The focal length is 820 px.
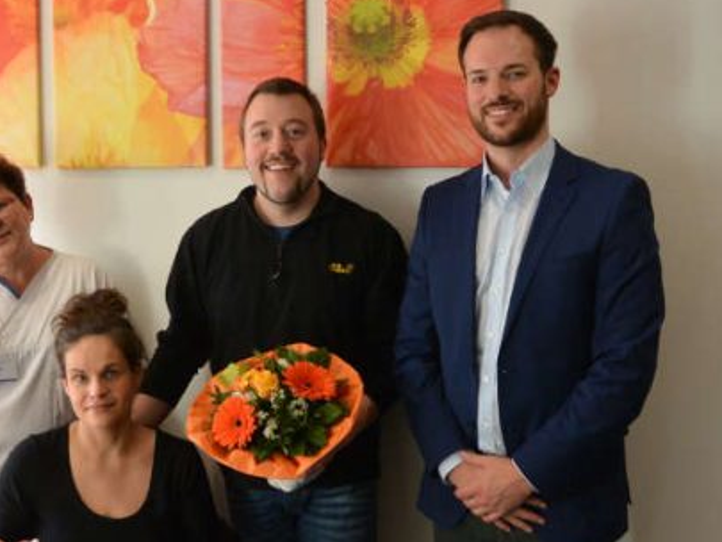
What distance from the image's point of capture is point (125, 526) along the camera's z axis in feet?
5.78

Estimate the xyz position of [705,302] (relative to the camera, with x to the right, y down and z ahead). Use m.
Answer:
(0.85, 0.08, 2.06)

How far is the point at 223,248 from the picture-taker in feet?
6.67

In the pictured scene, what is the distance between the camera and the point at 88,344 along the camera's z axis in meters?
1.84

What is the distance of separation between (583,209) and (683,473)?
2.78 feet

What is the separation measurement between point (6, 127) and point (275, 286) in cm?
109

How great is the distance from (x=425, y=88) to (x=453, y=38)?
0.46 feet

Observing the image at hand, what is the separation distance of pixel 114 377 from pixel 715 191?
151 cm

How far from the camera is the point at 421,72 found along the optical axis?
7.06ft

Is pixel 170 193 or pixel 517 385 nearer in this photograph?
pixel 517 385

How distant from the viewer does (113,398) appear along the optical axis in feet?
5.99

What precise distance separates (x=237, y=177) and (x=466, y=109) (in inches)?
25.9

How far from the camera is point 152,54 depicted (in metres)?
2.31

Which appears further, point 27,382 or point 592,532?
point 27,382

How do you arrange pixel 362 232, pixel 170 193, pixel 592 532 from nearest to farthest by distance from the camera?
1. pixel 592 532
2. pixel 362 232
3. pixel 170 193

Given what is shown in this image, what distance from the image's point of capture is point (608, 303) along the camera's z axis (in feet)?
5.45

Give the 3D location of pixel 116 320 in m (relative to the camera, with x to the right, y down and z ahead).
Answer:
(-0.57, 0.12, 1.89)

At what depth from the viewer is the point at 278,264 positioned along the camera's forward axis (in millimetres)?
1963

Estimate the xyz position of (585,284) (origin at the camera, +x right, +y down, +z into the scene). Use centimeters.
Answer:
(45, 3, 167)

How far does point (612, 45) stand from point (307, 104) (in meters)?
0.77

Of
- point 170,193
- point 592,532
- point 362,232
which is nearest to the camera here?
point 592,532

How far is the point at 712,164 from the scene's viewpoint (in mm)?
2038
